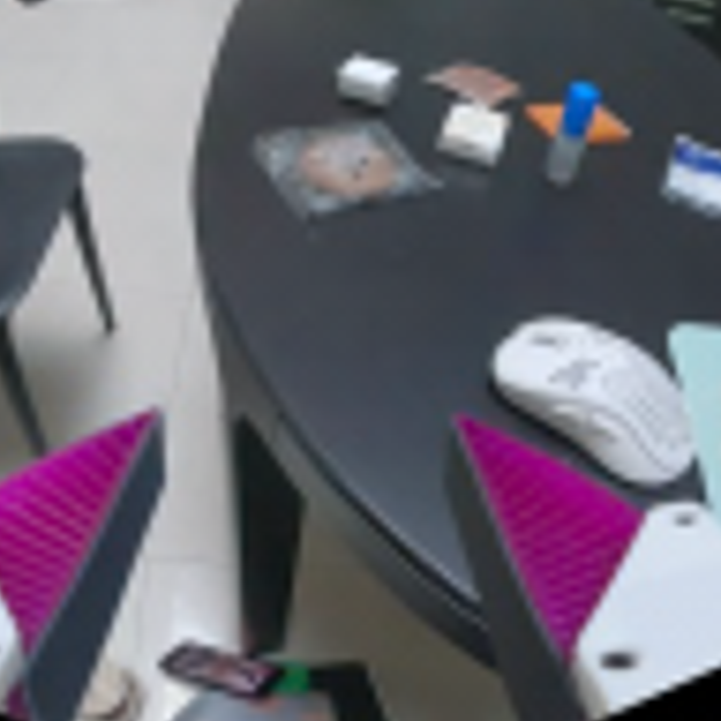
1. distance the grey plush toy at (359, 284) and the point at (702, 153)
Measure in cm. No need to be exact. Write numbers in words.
Not in this picture
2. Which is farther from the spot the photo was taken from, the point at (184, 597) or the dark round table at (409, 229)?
The point at (184, 597)
